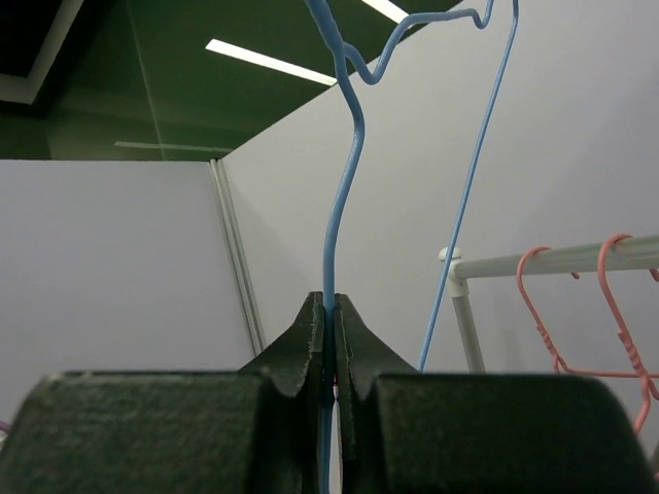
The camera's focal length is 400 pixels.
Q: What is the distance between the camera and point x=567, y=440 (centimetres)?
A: 3.0 cm
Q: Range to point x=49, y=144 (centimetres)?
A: 237.5 cm
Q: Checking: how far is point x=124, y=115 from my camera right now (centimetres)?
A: 181.7 cm
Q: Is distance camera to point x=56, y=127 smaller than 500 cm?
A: Yes
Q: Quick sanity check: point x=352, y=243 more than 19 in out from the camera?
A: Yes
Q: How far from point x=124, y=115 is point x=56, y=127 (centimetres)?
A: 89.6 cm
